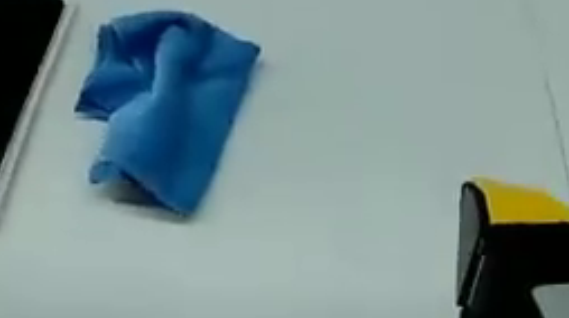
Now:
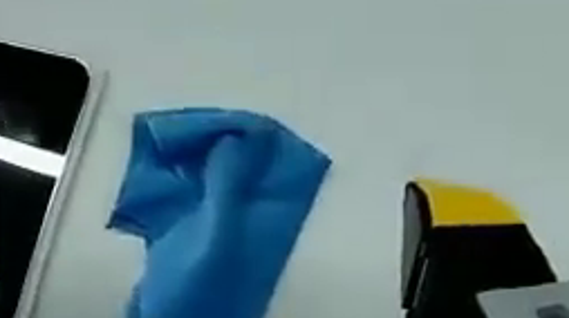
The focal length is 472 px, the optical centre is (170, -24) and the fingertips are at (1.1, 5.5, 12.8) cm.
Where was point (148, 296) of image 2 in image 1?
[110, 157]
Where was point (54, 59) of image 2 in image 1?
out of view
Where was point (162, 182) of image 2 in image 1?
[121, 72]
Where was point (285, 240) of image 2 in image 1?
[227, 112]
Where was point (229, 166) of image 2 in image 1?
[175, 49]
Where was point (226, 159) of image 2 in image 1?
[173, 43]
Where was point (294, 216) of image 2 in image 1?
[233, 92]
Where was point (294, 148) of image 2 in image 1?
[230, 42]
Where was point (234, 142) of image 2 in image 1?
[179, 31]
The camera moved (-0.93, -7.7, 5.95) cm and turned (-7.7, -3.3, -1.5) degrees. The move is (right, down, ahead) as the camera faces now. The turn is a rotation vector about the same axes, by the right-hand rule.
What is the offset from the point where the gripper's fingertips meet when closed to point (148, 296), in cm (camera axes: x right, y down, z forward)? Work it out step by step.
In image 1: (110, 157)
Lens distortion: too large to triangulate
Estimated depth: about 15.7 cm
Right of the camera: about -0.9 cm
Down from the camera: about 12.8 cm
Offset = (right, down, depth) - fingertips = (-0.9, 12.8, 15.7) - (1.1, 5.5, 12.8) = (-2.0, 7.3, 2.9) cm
Between the fingers? no
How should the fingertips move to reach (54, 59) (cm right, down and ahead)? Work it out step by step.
In image 1: out of view, so can't triangulate
Estimated depth: about 25.2 cm
Right of the camera: about -6.4 cm
Down from the camera: about 4.6 cm
Offset = (right, down, depth) - fingertips = (-6.4, 4.6, 25.2) - (1.1, 5.5, 12.8) = (-7.5, -0.9, 12.4) cm
Between the fingers? no
